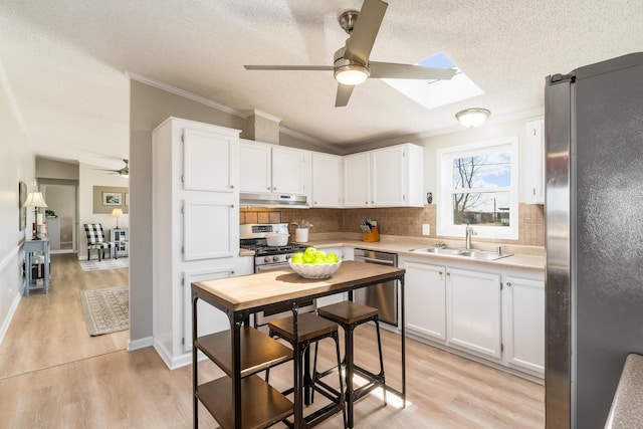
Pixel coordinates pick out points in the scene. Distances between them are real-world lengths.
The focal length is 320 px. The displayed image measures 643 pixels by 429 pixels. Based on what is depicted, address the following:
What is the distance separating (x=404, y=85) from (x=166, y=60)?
215cm

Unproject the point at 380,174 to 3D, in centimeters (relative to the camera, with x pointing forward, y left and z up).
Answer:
(409, -74, 51)

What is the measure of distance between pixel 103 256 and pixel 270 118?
24.3ft

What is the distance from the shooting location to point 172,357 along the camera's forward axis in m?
2.79

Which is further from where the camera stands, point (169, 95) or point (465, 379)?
point (169, 95)

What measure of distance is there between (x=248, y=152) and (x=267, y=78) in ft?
2.95

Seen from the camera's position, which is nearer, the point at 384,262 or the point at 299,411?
the point at 299,411

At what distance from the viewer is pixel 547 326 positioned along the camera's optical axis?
0.99 meters

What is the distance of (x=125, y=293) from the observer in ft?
16.9

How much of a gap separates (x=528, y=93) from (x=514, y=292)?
1.67 meters

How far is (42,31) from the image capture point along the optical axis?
2506mm

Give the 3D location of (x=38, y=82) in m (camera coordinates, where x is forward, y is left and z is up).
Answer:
(3.46, 3.02, 1.41)

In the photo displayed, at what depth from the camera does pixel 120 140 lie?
568 centimetres

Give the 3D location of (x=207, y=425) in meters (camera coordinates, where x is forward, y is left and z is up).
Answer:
(2.02, 0.71, -1.32)

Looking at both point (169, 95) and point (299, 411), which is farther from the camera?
point (169, 95)

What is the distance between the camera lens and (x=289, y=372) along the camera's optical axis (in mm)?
2689

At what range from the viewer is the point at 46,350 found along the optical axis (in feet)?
10.1

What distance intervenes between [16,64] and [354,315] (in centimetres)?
384

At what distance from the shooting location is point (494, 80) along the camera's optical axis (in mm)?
2568

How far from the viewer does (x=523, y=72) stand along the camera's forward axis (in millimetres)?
2408

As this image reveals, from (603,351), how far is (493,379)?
6.62 feet

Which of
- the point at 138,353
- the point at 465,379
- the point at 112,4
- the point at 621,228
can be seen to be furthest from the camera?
the point at 138,353

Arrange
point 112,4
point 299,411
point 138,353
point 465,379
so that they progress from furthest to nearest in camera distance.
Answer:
point 138,353
point 465,379
point 112,4
point 299,411
